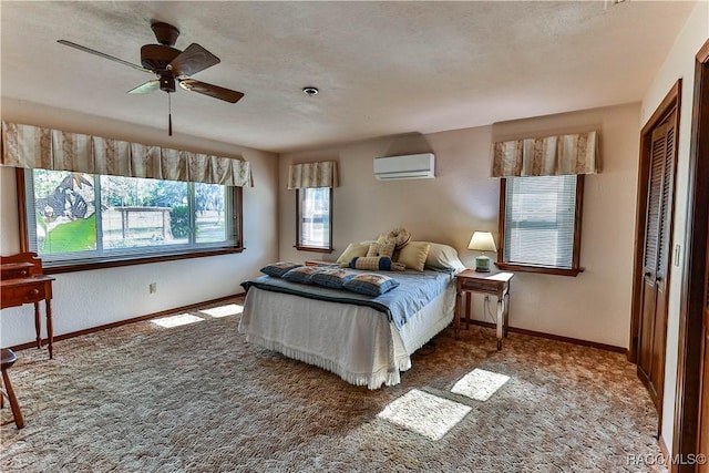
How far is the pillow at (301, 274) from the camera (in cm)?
314.5
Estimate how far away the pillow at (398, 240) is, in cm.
401.0
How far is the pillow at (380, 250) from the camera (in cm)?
396.5
